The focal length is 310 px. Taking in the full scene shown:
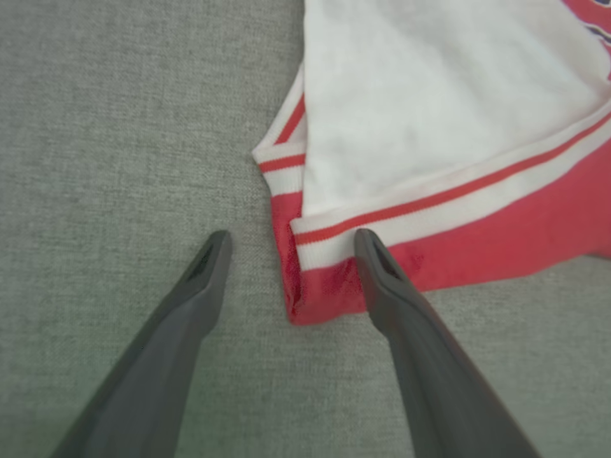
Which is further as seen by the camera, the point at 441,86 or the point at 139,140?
the point at 441,86

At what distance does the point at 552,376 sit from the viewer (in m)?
0.125

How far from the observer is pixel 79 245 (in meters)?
0.084

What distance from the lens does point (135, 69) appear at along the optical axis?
93mm

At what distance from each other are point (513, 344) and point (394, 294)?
0.244 ft

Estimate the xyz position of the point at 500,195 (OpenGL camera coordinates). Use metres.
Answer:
(0.074, 0.013, -0.122)

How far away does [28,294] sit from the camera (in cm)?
8.0

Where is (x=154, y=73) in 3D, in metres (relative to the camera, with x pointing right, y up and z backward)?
(-0.049, 0.051, -0.095)

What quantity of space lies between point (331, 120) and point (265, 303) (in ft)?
0.214

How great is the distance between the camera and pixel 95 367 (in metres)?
0.083

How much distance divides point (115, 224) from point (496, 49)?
15.6 centimetres

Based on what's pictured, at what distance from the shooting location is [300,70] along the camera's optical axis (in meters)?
0.107

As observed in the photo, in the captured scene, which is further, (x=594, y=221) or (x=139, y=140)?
(x=594, y=221)

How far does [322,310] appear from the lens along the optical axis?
0.100m

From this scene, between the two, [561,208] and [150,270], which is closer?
[150,270]

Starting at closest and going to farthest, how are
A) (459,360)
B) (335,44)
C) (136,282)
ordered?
(459,360)
(136,282)
(335,44)

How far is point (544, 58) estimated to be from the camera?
0.133m

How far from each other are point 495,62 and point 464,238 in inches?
2.89

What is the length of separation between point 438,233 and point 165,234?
9.3 cm

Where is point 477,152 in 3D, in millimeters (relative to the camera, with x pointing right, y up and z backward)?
(65, 29, -121)

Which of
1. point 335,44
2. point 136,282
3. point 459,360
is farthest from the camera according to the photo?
point 335,44

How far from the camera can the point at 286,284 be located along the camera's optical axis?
9.8 cm

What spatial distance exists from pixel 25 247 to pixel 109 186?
0.093 feet
